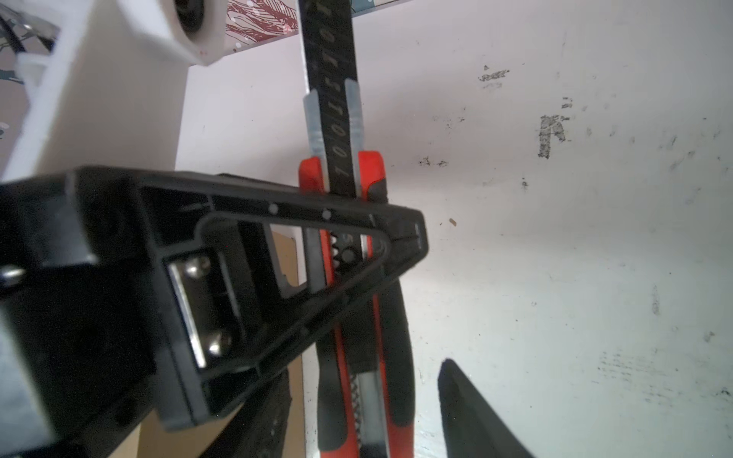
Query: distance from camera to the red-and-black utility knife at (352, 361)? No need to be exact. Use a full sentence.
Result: From the viewpoint of this photo, the red-and-black utility knife at (352, 361) is 9 cm away.
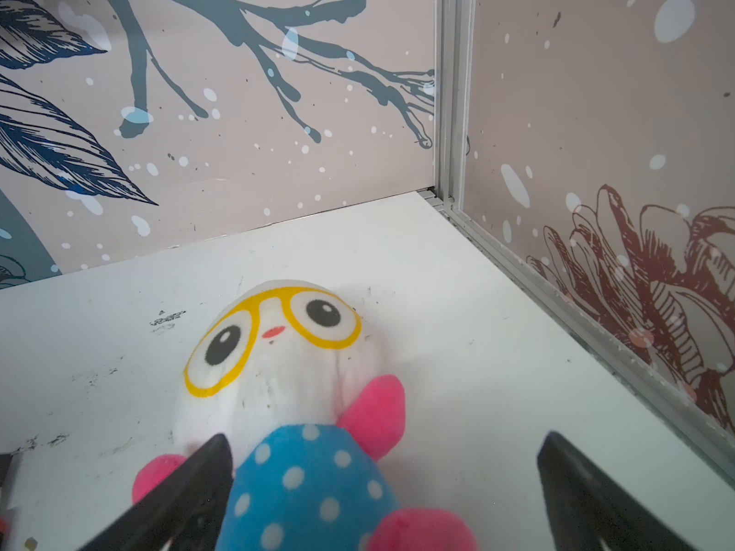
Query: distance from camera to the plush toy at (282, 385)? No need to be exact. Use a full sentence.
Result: From the viewpoint of this photo, the plush toy at (282, 385) is 15 cm away.
